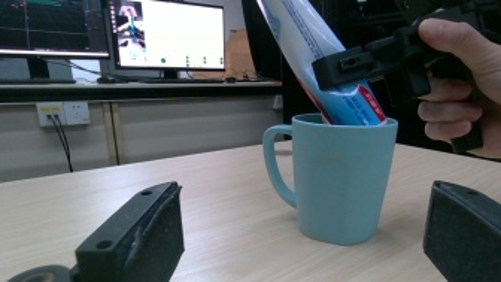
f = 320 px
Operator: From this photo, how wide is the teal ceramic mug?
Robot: ~4.3 in
